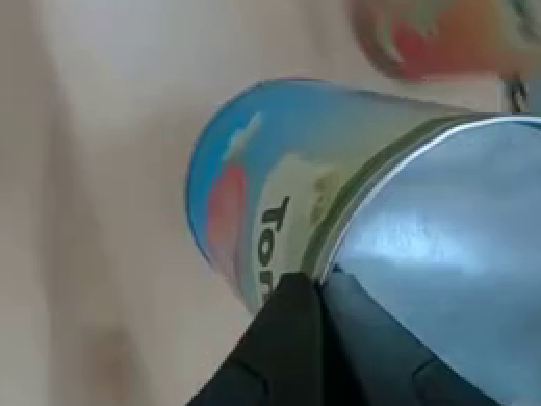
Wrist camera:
**Between the point at (225, 336) and the point at (421, 396), which is further from where the shot was taken?**
The point at (225, 336)

**What's the range from the camera to the point at (223, 311) in cm?**
About 25.6 cm

**What's the depth of the point at (32, 344) in this frame in cm?**
About 36.9 cm

**The point at (53, 1) and the point at (111, 217): distance in cm?**
About 7.4 cm

**How far does the camera sit from the point at (119, 244) in cm?**
About 23.4 cm

